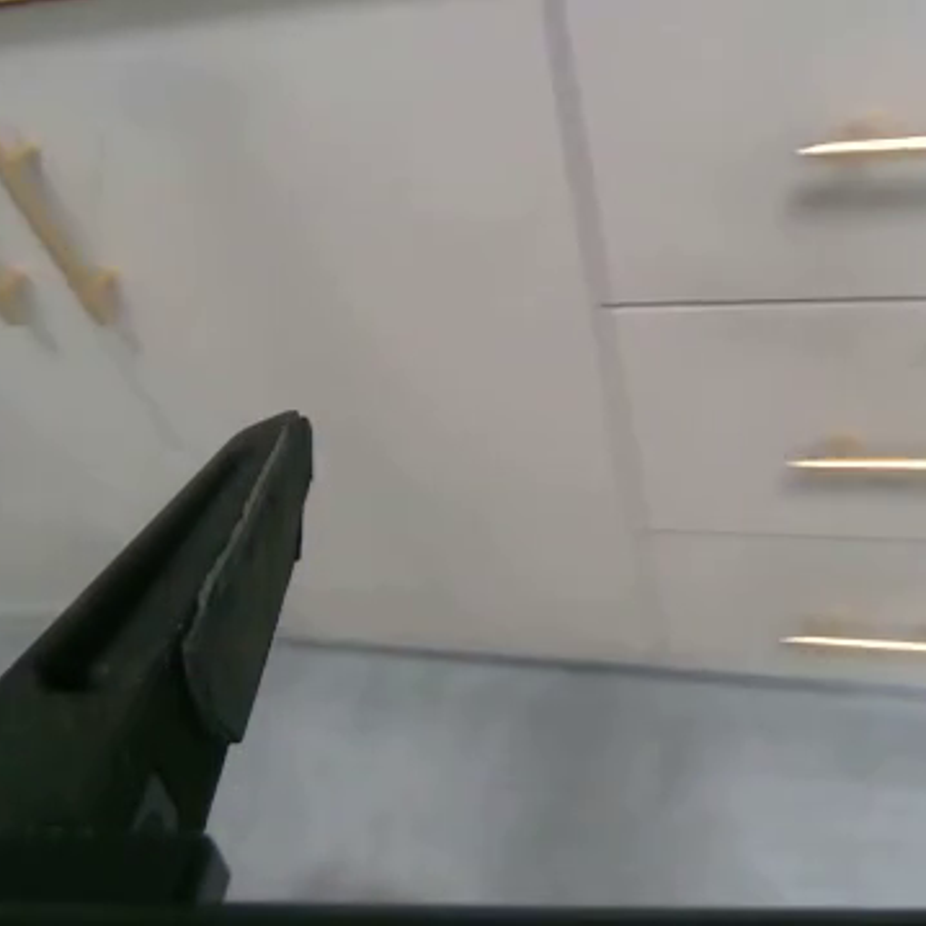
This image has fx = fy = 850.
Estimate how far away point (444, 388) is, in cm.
64.1
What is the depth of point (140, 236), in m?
0.576
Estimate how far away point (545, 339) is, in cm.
59.1
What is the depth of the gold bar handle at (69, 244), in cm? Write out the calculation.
Real size ≈ 13.2 cm
Edges: (4, 145), (115, 313)
Size in pixels = √((115 - 4)² + (313 - 145)²) = 201 px
Depth = focal length · real size / size in pixels = 850 · 13.2 / 201 = 55.8 cm
